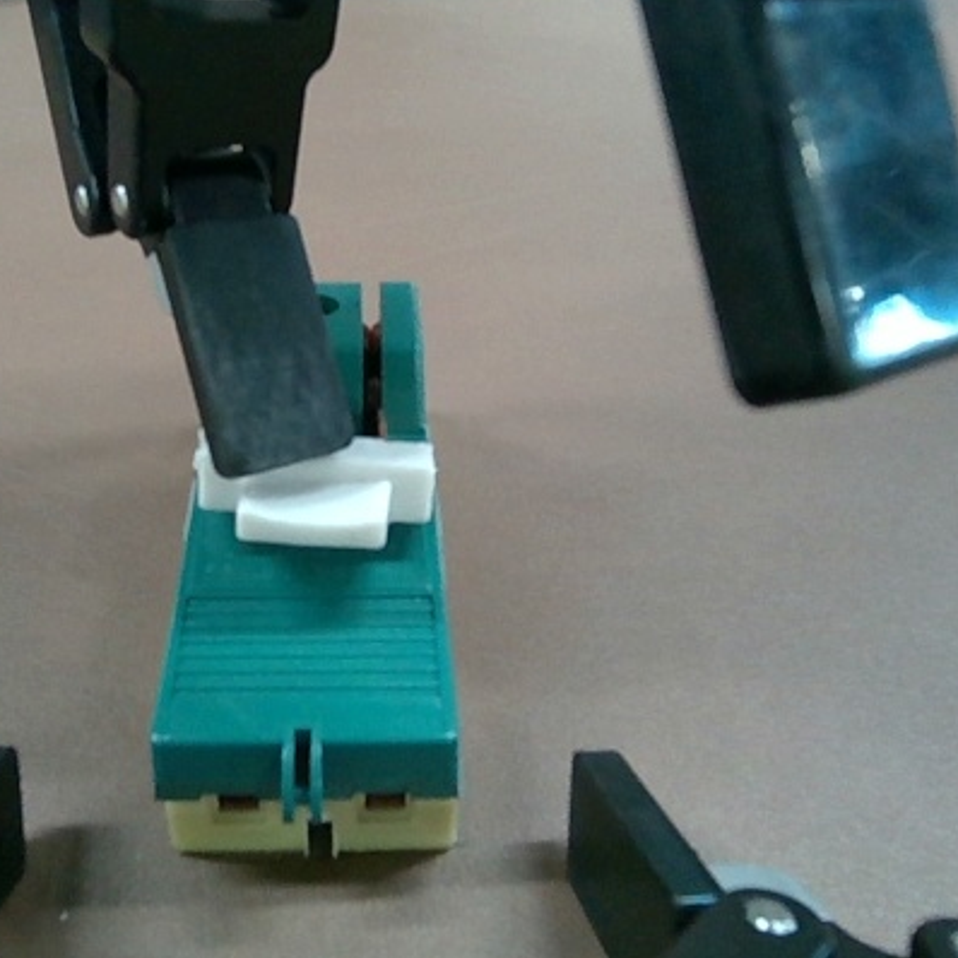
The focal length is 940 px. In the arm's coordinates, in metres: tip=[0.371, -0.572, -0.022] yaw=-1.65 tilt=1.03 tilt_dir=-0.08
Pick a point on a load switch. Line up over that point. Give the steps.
Load switch: pixel (306, 655)
Spot straight below the gripper: (297, 798)
Gap right in the picture: about 0.003 m
Gap up in the picture: about -0.003 m
Picture right, in the arm's axes = (cos(yaw), sin(yaw)) = (cos(-1.65), sin(-1.65)) = (-0.079, -0.997)
Picture up, in the arm's axes = (-sin(yaw), cos(yaw)) = (0.997, -0.079)
Move = gap right * picture right + gap up * picture up = 0.003 * (-0.079, -0.997) + (-0.003) * (0.997, -0.079) = (-0.003, -0.003) m
Target = tip + move = (0.371, -0.572) + (-0.003, -0.003) = (0.368, -0.575) m
Distance to move = sqrt((-0.003)^2 + (-0.003)^2) = 0.004 m
Lined up to begin with (within 0.02 m)? 0.004 < 0.02, so yes
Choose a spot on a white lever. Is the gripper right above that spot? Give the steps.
White lever: pixel (318, 494)
Spot straight below the gripper: (297, 798)
Gap right in the picture: about 0.005 m
Gap up in the picture: about 0.019 m
Picture right, in the arm's axes = (cos(yaw), sin(yaw)) = (cos(-1.65), sin(-1.65)) = (-0.079, -0.997)
Picture up, in the arm's axes = (-sin(yaw), cos(yaw)) = (0.997, -0.079)
Move = gap right * picture right + gap up * picture up = 0.005 * (-0.079, -0.997) + 0.019 * (0.997, -0.079) = (0.019, -0.006) m
Target = tip + move = (0.371, -0.572) + (0.019, -0.006) = (0.390, -0.578) m
Distance to move = sqrt(0.019^2 + (-0.006)^2) = 0.01992 m
Lined up (within 0.02 m)? 0.01992 < 0.02, so yes
